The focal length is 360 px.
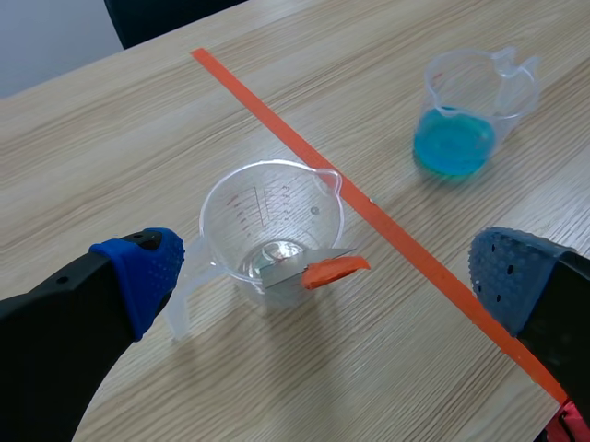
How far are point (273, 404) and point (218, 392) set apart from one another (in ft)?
0.133

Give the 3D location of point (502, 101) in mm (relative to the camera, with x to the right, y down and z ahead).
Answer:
(194, -120, 340)

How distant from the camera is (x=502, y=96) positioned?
33.9 centimetres

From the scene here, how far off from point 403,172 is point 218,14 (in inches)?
14.98

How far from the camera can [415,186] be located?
1.164ft

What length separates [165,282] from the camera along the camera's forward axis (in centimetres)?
10.4

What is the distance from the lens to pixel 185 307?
292 millimetres

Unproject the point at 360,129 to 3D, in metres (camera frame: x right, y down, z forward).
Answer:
(0.070, -0.109, 0.398)

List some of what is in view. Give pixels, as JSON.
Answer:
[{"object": "clear measuring cup", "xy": [271, 230]}, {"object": "orange-red handle", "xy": [334, 270]}]

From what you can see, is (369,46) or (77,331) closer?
(77,331)

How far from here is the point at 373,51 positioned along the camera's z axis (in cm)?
47.6

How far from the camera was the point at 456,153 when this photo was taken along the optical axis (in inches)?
12.96

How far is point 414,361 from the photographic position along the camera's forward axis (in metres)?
0.269

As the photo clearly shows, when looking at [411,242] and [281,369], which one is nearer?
[281,369]

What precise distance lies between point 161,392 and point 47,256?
16.9cm

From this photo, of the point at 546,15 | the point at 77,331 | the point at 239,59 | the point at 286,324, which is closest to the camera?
the point at 77,331

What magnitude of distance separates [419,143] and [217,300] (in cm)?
23.8

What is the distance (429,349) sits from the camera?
0.895 ft
